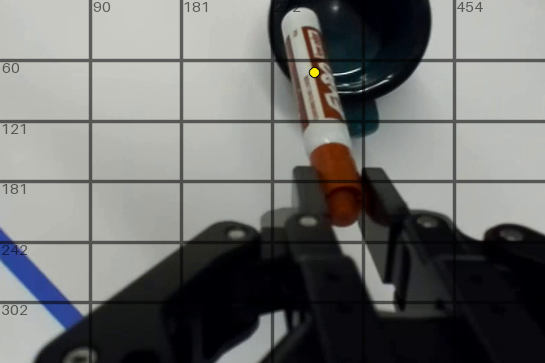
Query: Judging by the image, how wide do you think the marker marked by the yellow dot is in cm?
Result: 1.7
